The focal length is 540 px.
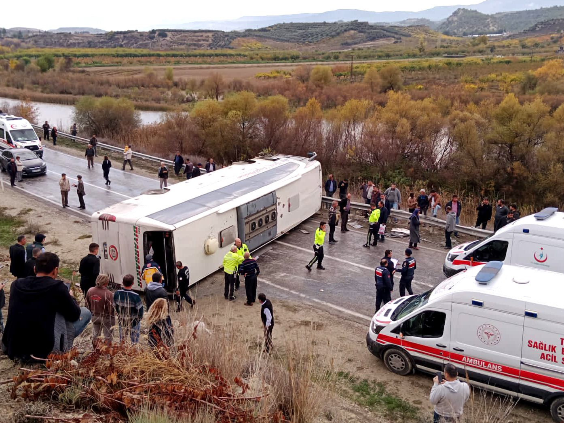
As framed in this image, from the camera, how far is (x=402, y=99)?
34.1 metres

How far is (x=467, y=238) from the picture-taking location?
59.2 feet

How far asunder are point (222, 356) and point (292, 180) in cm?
1169

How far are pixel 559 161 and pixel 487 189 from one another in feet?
11.2

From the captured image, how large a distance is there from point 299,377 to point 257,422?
93 cm

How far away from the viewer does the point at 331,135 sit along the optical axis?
33.5m

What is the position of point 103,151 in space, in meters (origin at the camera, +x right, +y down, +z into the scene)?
(-10.56, -3.58, 31.41)

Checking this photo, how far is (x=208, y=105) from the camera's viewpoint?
33.8 meters

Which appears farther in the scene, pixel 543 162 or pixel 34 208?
pixel 543 162

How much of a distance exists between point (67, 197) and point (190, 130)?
47.6ft

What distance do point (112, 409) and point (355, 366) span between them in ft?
19.5

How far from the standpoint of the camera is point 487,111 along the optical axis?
3058 cm

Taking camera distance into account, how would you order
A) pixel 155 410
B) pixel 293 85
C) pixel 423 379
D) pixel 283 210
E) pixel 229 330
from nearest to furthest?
1. pixel 155 410
2. pixel 229 330
3. pixel 423 379
4. pixel 283 210
5. pixel 293 85

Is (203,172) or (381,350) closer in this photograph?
(381,350)

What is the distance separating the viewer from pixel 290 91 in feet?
200

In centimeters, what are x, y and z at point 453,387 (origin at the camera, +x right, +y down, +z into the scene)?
(236, 243, 754)

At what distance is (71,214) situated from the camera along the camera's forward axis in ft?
66.9

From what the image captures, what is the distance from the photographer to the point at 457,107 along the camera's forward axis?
1495 inches

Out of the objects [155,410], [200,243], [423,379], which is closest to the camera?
[155,410]

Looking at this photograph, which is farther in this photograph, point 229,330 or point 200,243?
point 200,243

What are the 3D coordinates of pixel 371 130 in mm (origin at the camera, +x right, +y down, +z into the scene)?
(5238, -4742, 31791)

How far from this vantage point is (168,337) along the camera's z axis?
7245mm

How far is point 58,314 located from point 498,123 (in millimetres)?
26767
